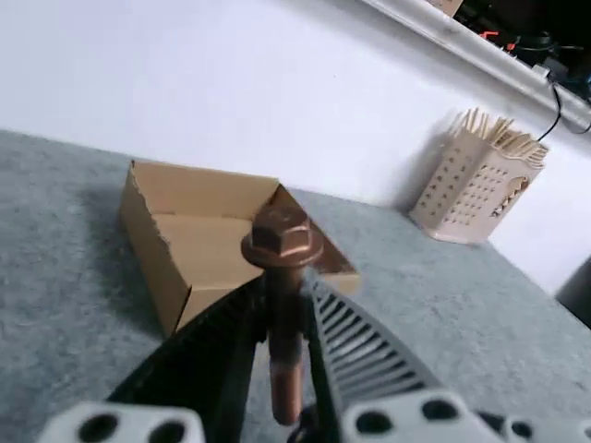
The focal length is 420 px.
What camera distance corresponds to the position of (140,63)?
0.398m

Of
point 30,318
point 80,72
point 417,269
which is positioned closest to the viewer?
point 30,318

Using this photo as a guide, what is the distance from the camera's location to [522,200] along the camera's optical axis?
78.1 centimetres

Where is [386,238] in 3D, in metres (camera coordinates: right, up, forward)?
(0.124, -0.023, 0.562)

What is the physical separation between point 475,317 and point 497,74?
313 mm

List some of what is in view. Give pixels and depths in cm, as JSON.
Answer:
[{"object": "white wall", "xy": [185, 73], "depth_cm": 41.9}]

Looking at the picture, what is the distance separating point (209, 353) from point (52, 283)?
0.712 ft

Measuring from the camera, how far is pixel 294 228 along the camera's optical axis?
10.5cm

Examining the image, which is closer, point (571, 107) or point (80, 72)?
point (80, 72)

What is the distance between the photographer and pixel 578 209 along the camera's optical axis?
34.75 inches

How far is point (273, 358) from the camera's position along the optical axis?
0.421 feet

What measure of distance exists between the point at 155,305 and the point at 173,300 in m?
0.028

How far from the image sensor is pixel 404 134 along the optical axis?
1.884 feet

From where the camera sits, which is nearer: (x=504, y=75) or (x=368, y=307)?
(x=368, y=307)

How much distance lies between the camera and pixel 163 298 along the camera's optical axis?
271 mm

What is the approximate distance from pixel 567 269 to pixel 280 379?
45.07 inches

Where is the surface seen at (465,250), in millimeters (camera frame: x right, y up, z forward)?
(268, -46, 655)

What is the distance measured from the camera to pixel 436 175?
0.609m
